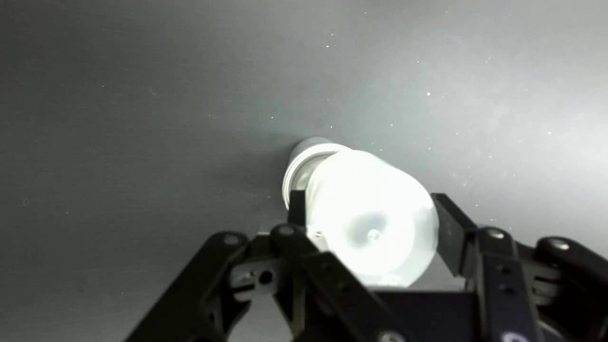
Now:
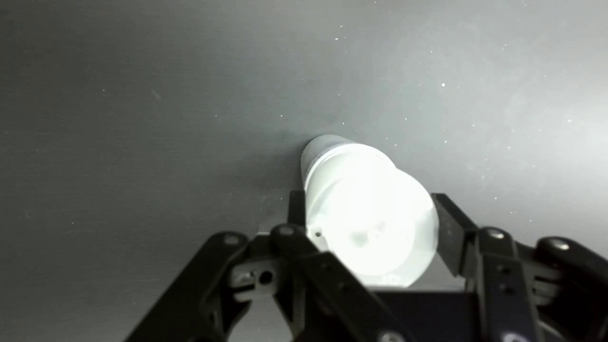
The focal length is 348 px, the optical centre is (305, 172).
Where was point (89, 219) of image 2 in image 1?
[83, 209]
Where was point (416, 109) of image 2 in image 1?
[402, 116]
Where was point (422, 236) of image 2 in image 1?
moved
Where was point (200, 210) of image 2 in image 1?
[190, 205]
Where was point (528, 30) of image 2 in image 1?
[512, 45]
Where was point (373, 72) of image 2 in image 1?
[361, 79]
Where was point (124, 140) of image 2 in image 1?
[120, 135]
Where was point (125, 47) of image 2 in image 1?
[125, 46]
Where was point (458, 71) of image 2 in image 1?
[443, 81]
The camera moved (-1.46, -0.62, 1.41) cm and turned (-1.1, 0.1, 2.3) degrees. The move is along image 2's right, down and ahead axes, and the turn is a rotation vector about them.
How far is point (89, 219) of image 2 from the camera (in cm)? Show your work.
In image 1: (83, 209)
Lens distortion: small
Corrected for the turn = (83, 209) rotated by (1.1, -0.1, -2.3) degrees = (84, 211)
Shift in y = 211 - 219 = -8 px, too small to triangulate
Depth ~ 37.7 cm
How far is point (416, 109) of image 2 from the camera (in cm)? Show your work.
In image 1: (402, 116)
Lens distortion: small
Corrected for the turn = (402, 116) rotated by (1.1, -0.1, -2.3) degrees = (399, 105)
Shift in x = 399 - 416 = -17 px
Pixels from centre = 399 - 305 = 94 px
Depth = (focal length * move right - pixels from centre * move ahead) / shift = (348 * (-1.46) - 94 * 1.41) / (-17) = (-508.08 - 132.54) / (-17) = -640.62 / (-17) = 37.7 cm
